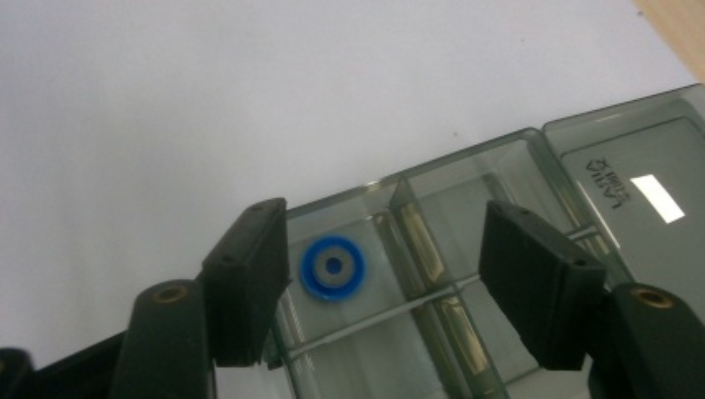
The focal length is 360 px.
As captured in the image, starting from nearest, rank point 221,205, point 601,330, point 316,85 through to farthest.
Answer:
point 601,330
point 221,205
point 316,85

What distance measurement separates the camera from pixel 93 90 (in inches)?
7.85

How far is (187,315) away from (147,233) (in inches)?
5.31

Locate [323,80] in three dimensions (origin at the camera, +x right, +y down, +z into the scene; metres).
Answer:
(-0.017, -0.069, 0.211)

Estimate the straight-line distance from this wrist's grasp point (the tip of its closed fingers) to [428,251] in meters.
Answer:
0.051

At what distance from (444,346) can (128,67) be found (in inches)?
8.88

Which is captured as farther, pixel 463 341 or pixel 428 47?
pixel 428 47

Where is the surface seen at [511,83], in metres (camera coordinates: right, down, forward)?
(0.097, -0.070, 0.218)

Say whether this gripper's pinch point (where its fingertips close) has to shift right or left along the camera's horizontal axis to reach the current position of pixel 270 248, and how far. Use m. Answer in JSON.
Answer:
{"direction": "left", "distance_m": 0.027}

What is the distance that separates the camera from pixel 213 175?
0.187 metres

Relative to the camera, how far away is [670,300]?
6.4 centimetres

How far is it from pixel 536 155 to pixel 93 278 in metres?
0.212

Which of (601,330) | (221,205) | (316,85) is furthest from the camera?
(316,85)

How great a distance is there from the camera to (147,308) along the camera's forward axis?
6.1cm

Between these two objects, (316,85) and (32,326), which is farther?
(316,85)

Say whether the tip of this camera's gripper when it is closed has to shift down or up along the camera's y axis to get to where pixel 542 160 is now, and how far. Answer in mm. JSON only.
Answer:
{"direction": "up", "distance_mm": 24}

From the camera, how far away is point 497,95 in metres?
0.214

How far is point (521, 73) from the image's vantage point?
0.221 metres

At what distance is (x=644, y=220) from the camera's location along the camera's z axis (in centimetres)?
18.6

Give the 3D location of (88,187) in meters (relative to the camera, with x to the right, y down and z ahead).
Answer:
(-0.132, -0.006, 0.181)

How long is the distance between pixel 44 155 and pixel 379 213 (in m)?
0.175

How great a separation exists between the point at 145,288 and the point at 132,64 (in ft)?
0.426

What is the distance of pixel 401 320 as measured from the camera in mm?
166

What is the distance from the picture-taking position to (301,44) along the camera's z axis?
0.219 metres

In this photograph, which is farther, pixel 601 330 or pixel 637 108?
pixel 637 108

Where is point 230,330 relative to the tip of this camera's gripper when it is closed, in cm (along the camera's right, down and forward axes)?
(-3.2, 1.8, -4.4)

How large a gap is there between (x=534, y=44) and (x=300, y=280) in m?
0.206
